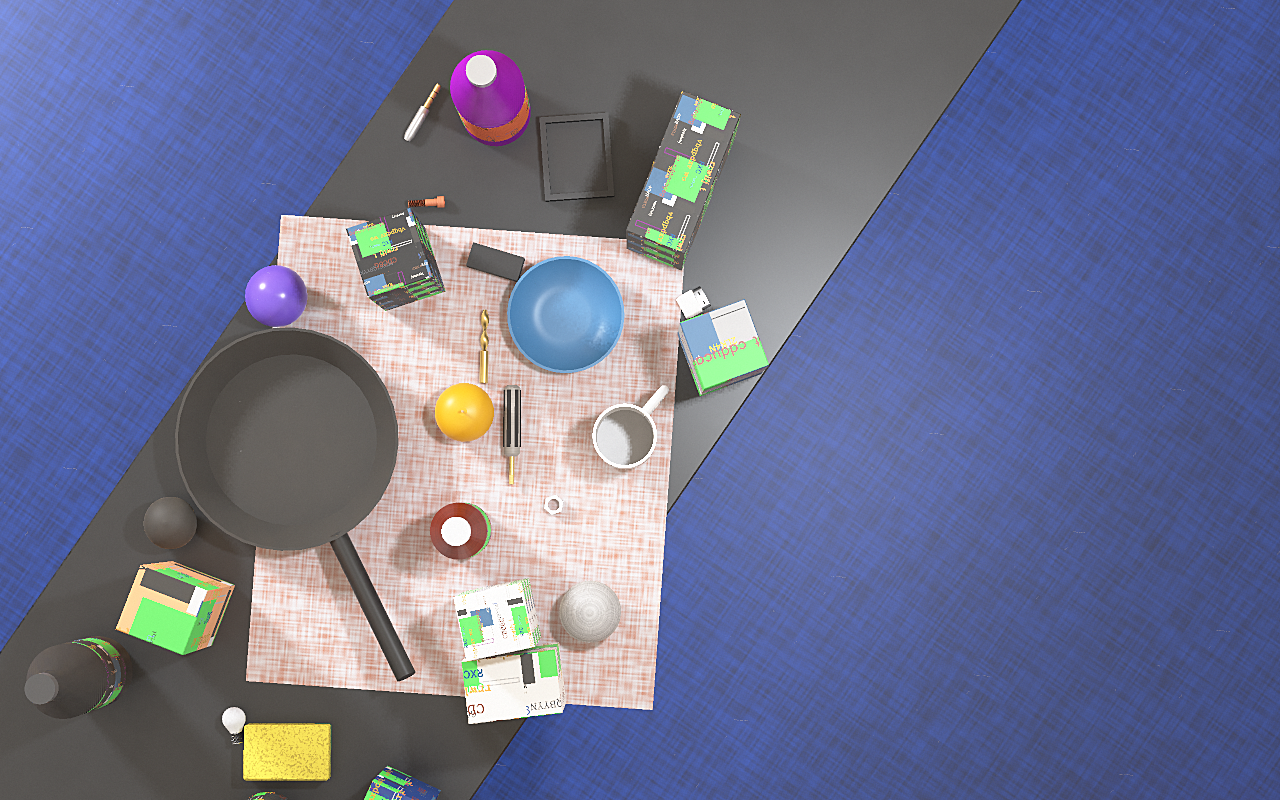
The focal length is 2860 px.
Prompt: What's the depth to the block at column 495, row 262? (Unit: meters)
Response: 3.09 m

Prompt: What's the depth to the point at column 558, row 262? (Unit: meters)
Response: 3.09 m

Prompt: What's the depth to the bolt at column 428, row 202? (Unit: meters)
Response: 3.11 m

